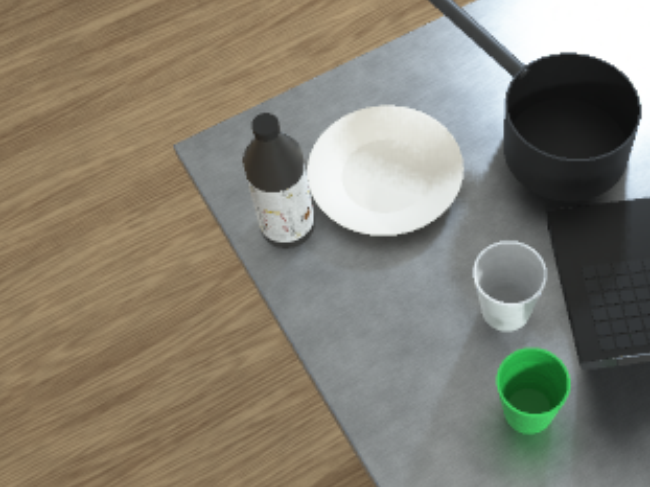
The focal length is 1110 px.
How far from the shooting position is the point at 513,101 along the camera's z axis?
1.42m

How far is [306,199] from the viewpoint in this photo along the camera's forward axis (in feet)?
4.39

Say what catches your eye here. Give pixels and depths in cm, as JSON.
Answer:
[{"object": "pot", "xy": [559, 116], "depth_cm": 145.7}, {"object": "plate", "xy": [385, 170], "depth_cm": 143.8}, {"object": "cup", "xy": [531, 389], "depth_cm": 127.0}]

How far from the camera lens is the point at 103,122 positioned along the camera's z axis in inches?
97.86

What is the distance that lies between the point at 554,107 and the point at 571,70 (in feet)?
0.21

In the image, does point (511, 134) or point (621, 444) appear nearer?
point (621, 444)

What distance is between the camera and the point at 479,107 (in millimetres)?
1480

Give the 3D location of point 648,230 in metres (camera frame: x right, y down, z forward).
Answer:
(0.400, -0.015, 1.349)

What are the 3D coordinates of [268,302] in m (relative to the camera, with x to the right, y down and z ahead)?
(-0.067, 0.070, 1.363)

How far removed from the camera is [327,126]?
1486mm

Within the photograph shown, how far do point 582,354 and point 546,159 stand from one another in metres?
0.24

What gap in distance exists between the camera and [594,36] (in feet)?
5.00

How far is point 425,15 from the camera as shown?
2.56 meters

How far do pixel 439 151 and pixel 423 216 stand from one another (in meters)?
0.10

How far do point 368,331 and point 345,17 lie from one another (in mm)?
1402

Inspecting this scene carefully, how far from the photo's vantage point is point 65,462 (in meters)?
2.10
